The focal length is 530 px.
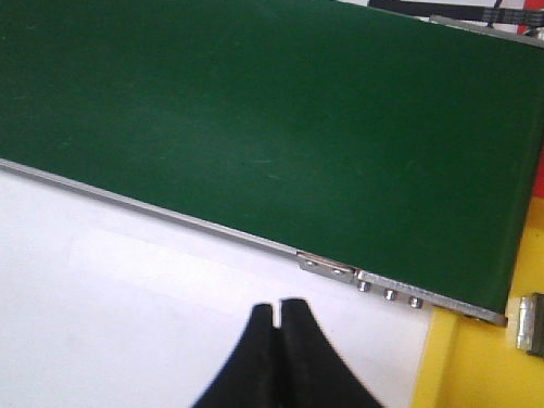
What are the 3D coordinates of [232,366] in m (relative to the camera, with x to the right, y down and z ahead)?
(-0.006, 0.026, 0.087)

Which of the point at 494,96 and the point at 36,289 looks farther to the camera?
the point at 36,289

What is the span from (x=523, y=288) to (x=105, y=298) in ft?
0.882

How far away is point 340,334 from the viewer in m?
0.339

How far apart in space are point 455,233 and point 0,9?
0.982 ft

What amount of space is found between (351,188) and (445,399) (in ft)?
0.472

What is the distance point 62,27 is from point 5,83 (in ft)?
0.154

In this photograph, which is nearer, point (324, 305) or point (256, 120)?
point (256, 120)

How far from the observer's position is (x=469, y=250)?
269 mm

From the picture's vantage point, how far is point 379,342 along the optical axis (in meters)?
0.335

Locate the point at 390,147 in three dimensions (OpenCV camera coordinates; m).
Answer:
(0.064, -0.031, 0.285)

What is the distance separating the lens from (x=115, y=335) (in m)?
0.354

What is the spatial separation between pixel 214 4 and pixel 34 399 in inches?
10.78

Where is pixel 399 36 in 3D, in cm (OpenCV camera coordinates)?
(7.1, -9.4, 29.6)

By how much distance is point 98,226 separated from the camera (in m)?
0.372

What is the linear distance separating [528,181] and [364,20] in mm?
125

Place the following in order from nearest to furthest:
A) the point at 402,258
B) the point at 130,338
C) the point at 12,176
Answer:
the point at 402,258 < the point at 130,338 < the point at 12,176

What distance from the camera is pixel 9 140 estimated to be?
0.313 meters

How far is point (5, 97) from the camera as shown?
0.319m

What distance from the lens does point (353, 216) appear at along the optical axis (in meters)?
0.280

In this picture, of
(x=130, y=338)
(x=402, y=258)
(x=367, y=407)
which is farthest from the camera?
(x=130, y=338)

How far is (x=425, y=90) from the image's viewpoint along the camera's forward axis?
0.946 feet
